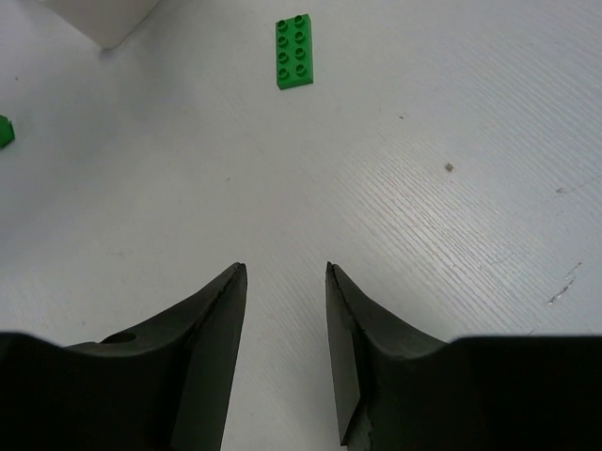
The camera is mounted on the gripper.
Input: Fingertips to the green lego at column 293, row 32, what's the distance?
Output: 10.4 inches
